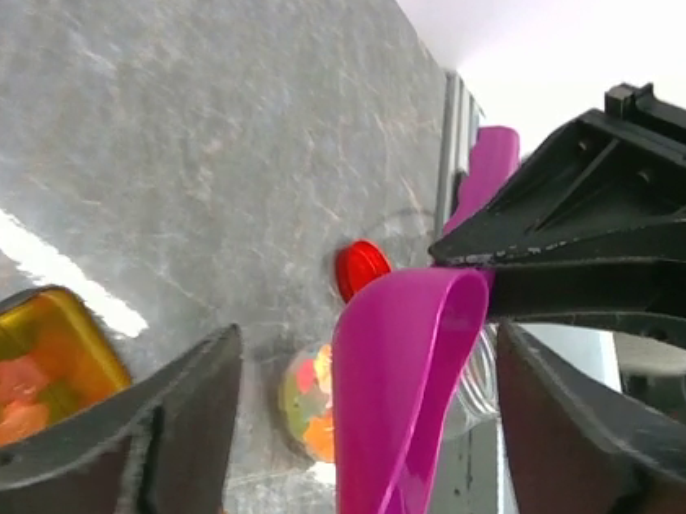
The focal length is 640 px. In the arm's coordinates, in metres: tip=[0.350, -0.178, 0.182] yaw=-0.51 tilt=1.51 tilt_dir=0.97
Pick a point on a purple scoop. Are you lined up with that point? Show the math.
Purple scoop: pixel (406, 335)
Going straight down, the gripper lands at: (4, 465)
Offset right in the picture ≈ 0.038 m
Offset up in the picture ≈ 0.019 m
Picture right, in the arm's axes = (cos(yaw), sin(yaw)) = (cos(-0.51), sin(-0.51)) = (0.873, -0.488)
Picture up, in the arm's axes = (-sin(yaw), cos(yaw)) = (0.488, 0.873)
Move = offset right × picture right + offset up × picture up = 0.038 × (0.873, -0.488) + 0.019 × (0.488, 0.873) = (0.042, -0.002) m
Target = tip + move = (0.350, -0.178) + (0.042, -0.002) = (0.392, -0.180) m
Length of the move = √(0.042² + (-0.002)²) = 0.042 m
Lined up (within 0.02 m)? 0.042 ≥ 0.02, so no
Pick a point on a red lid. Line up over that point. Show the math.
Red lid: pixel (362, 263)
Going straight down, the gripper lands at: (4, 465)
Offset right in the picture ≈ 0.209 m
Offset up in the picture ≈ 0.195 m
Picture right, in the arm's axes = (cos(yaw), sin(yaw)) = (cos(-0.51), sin(-0.51)) = (0.873, -0.488)
Picture up, in the arm's axes = (-sin(yaw), cos(yaw)) = (0.488, 0.873)
Move = offset right × picture right + offset up × picture up = 0.209 × (0.873, -0.488) + 0.195 × (0.488, 0.873) = (0.278, 0.068) m
Target = tip + move = (0.350, -0.178) + (0.278, 0.068) = (0.628, -0.110) m
Length of the move = √(0.278² + 0.068²) = 0.286 m
Lined up to begin with (within 0.02 m)? 0.286 ≥ 0.02, so no
